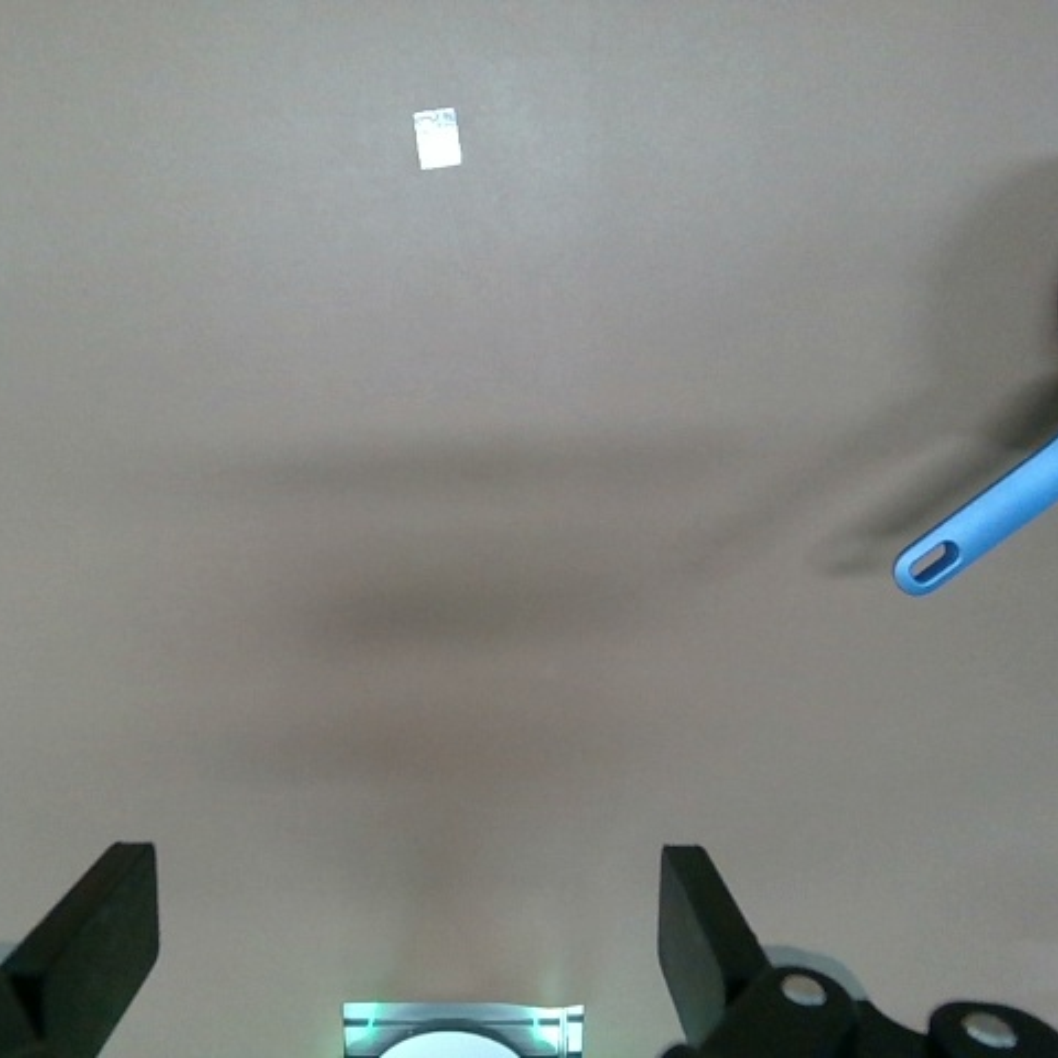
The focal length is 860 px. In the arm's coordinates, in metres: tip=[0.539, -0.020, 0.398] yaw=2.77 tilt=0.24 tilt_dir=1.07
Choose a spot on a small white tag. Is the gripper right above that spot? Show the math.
Small white tag: pixel (437, 126)
Going straight down, the gripper lands at: (466, 432)
Offset right in the image ≈ -0.013 m
Offset up in the image ≈ 0.180 m
Image right, in the arm's axes = (cos(yaw), sin(yaw)) = (cos(2.77), sin(2.77)) = (-0.932, 0.363)
Image up, in the arm's axes = (-sin(yaw), cos(yaw)) = (-0.363, -0.932)
Move = offset right × image right + offset up × image up = -0.013 × (-0.932, 0.363) + 0.180 × (-0.363, -0.932) = (-0.053, -0.172) m
Goal = tip + move = (0.539, -0.020) + (-0.053, -0.172) = (0.486, -0.192) m
Length of the move = √((-0.053)² + (-0.172)²) = 0.180 m
Lined up (within 0.02 m)? 0.180 ≥ 0.02, so no
